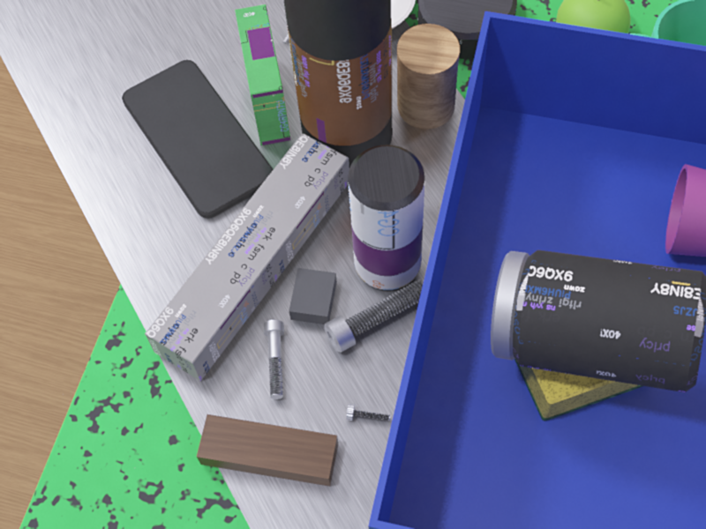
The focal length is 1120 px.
Operator: Find the distance between the box @ [249, 257] and the camera. [cm] No need to be exact. Digits only.
Robot: 85
Operator: How distant is the phone @ [197, 137] from the bolt @ [274, 356]? [cm] No need to be exact. Digits only.
Robot: 21
Operator: From the camera, how far is the spot at pixel [104, 294]? [cm] No need to be exact. Digits only.
Robot: 161
Operator: camera to the phone @ [197, 137] distance pls
[cm] No need to be exact. Digits only.
Robot: 94
Operator: The spot at pixel [554, 45] — depth? [cm] No need to be exact. Digits only.
Robot: 86
